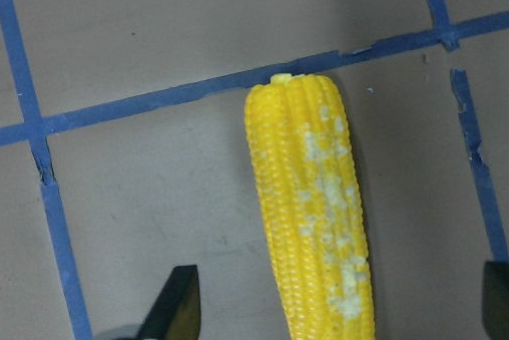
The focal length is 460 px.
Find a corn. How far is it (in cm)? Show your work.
Location: (315, 217)
Edge pixels: (264, 221), (361, 204)
Span in pixels = √((361 − 264)² + (221 − 204)²) = 98 px
Physical span ≈ 5.0 cm
Depth = focal length × physical span / span in pixels = 460 × 5.0 / 98 = 23.5 cm
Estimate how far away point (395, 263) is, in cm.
26.6
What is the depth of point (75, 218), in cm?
26.2
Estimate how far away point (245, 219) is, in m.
0.264
